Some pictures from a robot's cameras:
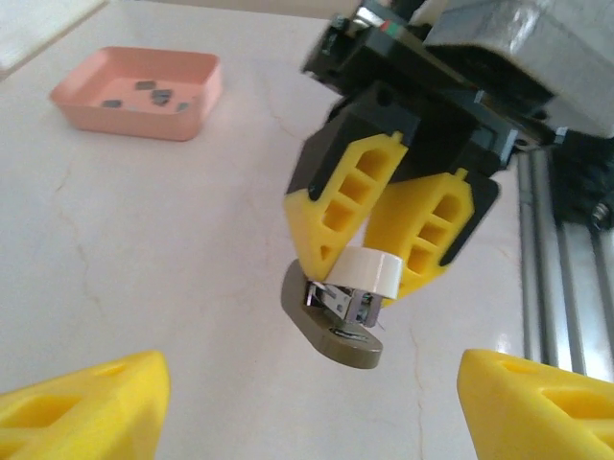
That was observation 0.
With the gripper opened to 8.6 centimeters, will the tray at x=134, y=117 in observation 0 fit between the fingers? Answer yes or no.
no
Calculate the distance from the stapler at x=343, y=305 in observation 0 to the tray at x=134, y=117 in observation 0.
39.0 centimeters
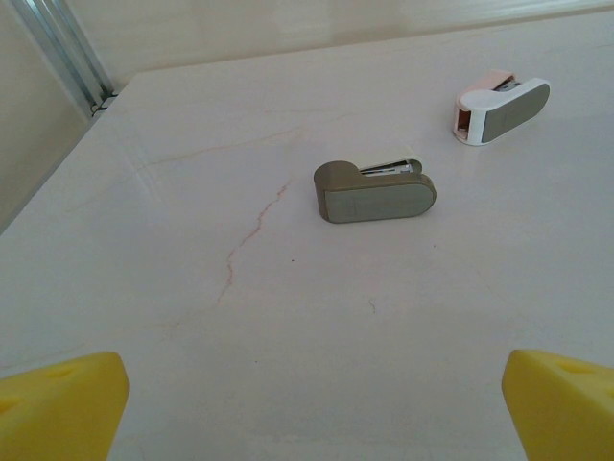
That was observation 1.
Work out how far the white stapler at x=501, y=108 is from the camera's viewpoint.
23.6 centimeters
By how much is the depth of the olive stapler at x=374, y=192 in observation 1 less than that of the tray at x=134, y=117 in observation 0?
22.4 centimeters
